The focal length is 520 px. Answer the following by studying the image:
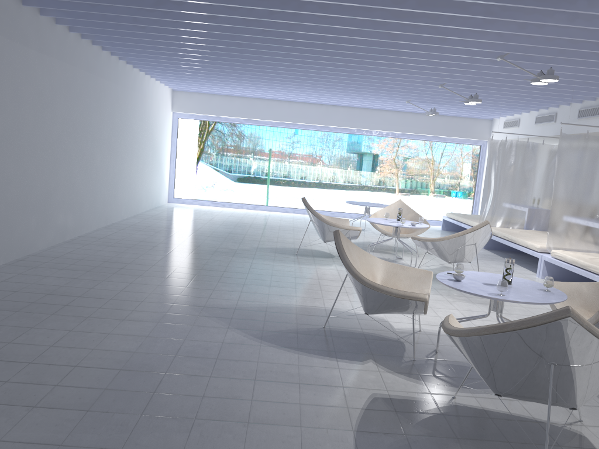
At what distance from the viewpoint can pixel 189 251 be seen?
6367mm

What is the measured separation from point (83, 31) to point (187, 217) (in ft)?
13.4

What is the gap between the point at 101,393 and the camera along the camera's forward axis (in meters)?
2.60

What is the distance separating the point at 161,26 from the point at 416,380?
4239 mm

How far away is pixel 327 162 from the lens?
43.4ft

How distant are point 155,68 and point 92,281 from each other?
4849 mm

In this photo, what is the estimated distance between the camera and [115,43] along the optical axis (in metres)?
6.65

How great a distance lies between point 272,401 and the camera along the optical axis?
268cm

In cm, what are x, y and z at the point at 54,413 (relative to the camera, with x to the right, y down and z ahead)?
(-113, 87, 238)

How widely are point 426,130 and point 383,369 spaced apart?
8.98 meters

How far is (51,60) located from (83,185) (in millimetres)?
1712

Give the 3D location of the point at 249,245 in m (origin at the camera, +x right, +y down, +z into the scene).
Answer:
(-0.69, 0.29, 7.13)

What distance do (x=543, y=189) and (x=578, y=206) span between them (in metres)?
2.35

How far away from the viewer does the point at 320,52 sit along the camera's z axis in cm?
603

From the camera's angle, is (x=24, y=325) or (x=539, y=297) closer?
(x=539, y=297)

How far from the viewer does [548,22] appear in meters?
4.00

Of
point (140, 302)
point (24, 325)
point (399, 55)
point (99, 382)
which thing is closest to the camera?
point (99, 382)

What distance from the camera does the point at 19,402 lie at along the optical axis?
2.45m

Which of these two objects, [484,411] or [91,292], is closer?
[484,411]

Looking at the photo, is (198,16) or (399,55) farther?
(399,55)

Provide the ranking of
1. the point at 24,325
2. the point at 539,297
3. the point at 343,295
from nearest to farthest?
the point at 539,297
the point at 24,325
the point at 343,295

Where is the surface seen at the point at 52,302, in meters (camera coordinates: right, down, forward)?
(-1.88, 0.60, 3.96)

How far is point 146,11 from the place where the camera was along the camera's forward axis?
4.94m
